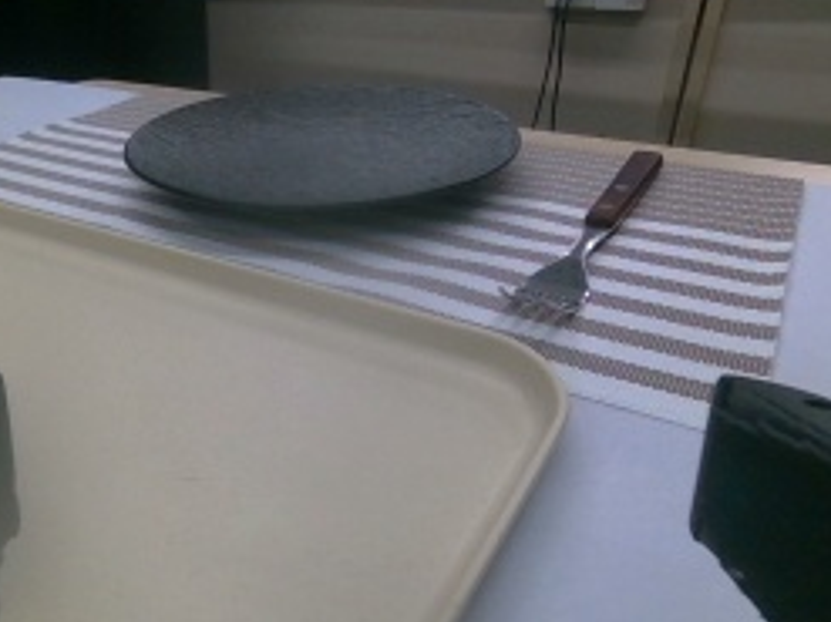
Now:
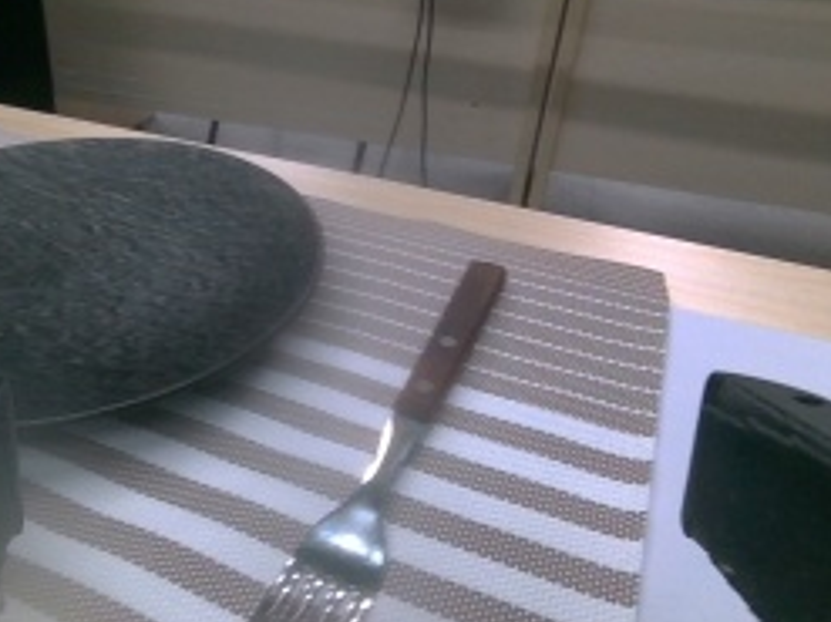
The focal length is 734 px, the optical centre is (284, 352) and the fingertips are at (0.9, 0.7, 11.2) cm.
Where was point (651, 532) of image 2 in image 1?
[791, 283]
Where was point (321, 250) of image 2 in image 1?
[517, 139]
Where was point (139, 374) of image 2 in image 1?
[396, 192]
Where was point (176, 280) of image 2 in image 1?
[408, 152]
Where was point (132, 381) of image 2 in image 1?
[393, 193]
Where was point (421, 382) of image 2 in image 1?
[603, 204]
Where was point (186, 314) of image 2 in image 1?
[420, 166]
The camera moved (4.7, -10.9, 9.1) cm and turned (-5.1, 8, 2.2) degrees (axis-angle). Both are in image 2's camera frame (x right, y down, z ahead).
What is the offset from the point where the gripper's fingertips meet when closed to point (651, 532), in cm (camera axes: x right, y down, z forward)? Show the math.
Same point in image 1: (791, 283)
Lens distortion: small
Without the rotation = (791, 283) rotated by (5.1, -8, -2.2) degrees = (653, 208)
Disparity in y = 208 − 532 = -324 px
Pixels from centre = 208 − 352 = -144 px
Depth = (focal length × move down − pixels from centre × move ahead) ÷ disparity = (734 × (-10.9) − (-144) × 9.1) ÷ (-324) = (-8000.6 − (-1310.4)) ÷ (-324) = -6690.2 ÷ (-324) = 20.6 cm
Right of the camera = (x − centre x) × depth ÷ focal length = (651 − 284) × 20.6 ÷ 734 = 10.3 cm
Down from the camera = (y − centre y) × depth ÷ focal length = (532 − 352) × 20.6 ÷ 734 = 5.1 cm
Offset = (right, down, depth) − fingertips = (10.3, 5.1, 20.6) − (0.9, 0.7, 11.2) = (9.4, 4.4, 9.4) cm
Between the fingers? no
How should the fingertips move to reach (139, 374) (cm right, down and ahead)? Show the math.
Same point in image 1: (396, 192)
Lens distortion: small
Without the rotation = (396, 192) rotated by (5.1, -8, -2.2) degrees = (286, 122)
Disparity in y = 122 − 374 = -252 px
Pixels from centre = 122 − 352 = -230 px
Depth = (focal length × move down − pixels from centre × move ahead) ÷ disparity = (734 × (-10.9) − (-230) × 9.1) ÷ (-252) = (-8000.6 − (-2093)) ÷ (-252) = -5907.6 ÷ (-252) = 23.4 cm
Right of the camera = (x − centre x) × depth ÷ focal length = (139 − 284) × 23.4 ÷ 734 = -4.6 cm
Down from the camera = (y − centre y) × depth ÷ focal length = (374 − 352) × 23.4 ÷ 734 = 0.7 cm
Offset = (right, down, depth) − fingertips = (-4.6, 0.7, 23.4) − (0.9, 0.7, 11.2) = (-5.5, 0.0, 12.2) cm
Between the fingers? no
